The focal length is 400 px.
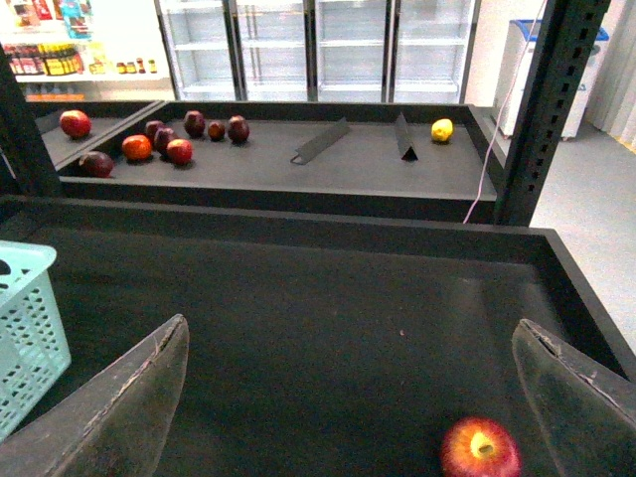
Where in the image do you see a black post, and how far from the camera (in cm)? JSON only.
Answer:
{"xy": [537, 110], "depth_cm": 68.1}

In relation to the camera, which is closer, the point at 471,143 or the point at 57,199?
the point at 57,199

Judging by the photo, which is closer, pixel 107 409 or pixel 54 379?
pixel 107 409

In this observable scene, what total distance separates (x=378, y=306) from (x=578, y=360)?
62.3 cm

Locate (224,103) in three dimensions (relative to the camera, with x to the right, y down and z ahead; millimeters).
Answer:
(-381, -565, 1597)

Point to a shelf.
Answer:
(247,164)

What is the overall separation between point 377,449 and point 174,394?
456 mm

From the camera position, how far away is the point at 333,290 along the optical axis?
0.732 meters

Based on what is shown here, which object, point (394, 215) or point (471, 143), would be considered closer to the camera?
point (394, 215)

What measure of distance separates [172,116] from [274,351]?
1.342 metres

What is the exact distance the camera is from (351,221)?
0.813m

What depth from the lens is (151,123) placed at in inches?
53.63

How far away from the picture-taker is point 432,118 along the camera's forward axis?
4.938 feet

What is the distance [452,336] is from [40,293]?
593mm

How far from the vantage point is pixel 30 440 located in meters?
0.062

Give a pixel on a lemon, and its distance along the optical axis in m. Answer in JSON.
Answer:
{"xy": [443, 128], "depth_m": 1.338}

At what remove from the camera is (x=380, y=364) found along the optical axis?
59.3 cm

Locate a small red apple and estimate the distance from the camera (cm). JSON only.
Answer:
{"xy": [479, 449], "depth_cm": 41.1}

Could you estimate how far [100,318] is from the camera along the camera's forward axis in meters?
0.668

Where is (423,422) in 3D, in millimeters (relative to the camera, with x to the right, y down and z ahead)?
(137, 233, 510)

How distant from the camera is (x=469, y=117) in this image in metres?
1.432
